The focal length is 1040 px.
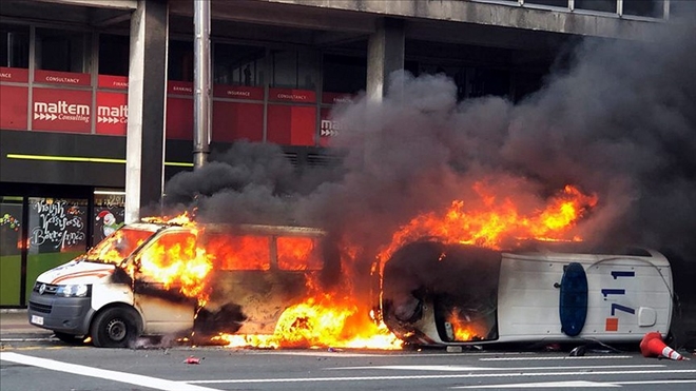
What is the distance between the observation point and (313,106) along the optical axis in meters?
22.3

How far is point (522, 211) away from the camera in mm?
14789

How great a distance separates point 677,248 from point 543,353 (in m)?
2.78

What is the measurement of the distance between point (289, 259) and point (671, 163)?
5946 millimetres

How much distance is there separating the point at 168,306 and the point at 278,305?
1455mm

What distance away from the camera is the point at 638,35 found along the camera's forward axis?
20828 mm

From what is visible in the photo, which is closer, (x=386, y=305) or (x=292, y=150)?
(x=386, y=305)

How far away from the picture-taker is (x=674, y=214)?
1520 cm

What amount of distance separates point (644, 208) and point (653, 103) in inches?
62.9

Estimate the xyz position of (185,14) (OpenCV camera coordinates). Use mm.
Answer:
(-3103, -3454, 19719)

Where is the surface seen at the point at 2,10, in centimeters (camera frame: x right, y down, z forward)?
(-653, -351, 1956)

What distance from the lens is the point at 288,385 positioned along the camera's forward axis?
10195 millimetres

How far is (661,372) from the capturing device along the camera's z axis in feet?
40.0

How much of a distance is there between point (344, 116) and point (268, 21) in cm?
473

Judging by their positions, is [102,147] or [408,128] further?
[102,147]

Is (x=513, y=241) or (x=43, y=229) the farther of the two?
(x=43, y=229)

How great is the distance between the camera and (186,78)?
69.7 feet

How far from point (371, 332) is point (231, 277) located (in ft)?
7.22

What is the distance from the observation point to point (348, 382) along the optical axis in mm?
10555

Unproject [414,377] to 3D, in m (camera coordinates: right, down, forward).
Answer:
(0.72, 1.95, 11.06)

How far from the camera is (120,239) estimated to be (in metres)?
14.0
